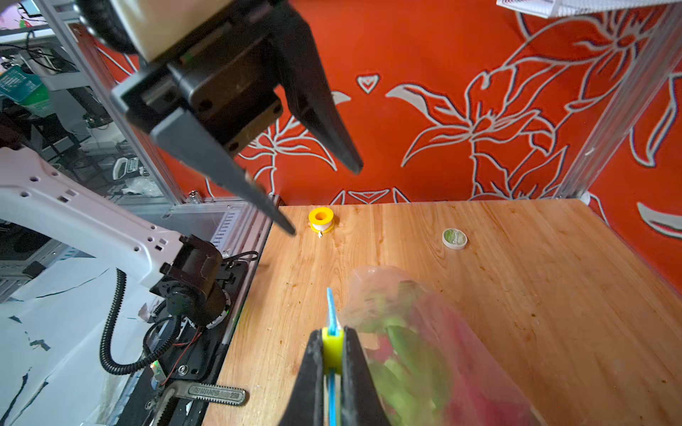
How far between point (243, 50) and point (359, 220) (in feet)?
1.54

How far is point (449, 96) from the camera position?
482 mm

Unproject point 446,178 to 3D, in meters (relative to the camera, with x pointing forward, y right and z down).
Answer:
(0.602, 0.284, -0.070)

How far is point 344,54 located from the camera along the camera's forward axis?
1.478 feet

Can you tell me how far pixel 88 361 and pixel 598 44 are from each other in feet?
3.29

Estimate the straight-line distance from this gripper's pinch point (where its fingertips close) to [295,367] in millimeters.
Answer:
323

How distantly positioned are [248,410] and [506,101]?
67.3cm

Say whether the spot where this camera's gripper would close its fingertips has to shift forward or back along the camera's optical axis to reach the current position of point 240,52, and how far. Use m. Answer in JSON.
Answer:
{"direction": "forward", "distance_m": 0.029}

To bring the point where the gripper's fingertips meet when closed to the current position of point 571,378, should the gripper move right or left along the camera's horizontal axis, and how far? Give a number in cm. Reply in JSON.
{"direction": "right", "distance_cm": 31.6}

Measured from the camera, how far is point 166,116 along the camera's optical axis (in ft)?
0.41

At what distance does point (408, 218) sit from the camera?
55.7 cm

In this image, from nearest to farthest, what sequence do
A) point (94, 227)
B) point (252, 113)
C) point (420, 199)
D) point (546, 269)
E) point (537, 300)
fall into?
point (252, 113) < point (94, 227) < point (537, 300) < point (546, 269) < point (420, 199)

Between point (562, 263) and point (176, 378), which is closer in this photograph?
point (176, 378)

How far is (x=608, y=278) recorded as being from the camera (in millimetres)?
409

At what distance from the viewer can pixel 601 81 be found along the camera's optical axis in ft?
1.46

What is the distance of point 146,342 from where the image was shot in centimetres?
40.6

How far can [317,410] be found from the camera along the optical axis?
0.200ft

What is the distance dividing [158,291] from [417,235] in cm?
46.9

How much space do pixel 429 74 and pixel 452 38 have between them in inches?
2.33

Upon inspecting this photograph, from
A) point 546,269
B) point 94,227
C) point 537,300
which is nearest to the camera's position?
point 94,227

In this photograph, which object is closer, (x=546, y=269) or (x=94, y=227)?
(x=94, y=227)

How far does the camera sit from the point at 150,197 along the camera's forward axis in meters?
0.73

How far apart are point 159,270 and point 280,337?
0.20m

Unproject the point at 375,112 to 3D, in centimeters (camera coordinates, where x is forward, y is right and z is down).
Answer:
(51.3, 8.9, -19.2)

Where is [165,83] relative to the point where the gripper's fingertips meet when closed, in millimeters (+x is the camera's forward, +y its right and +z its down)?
(25, -85, -109)

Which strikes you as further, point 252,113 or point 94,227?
point 94,227

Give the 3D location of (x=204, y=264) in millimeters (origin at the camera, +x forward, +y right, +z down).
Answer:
(354, -191, 78)
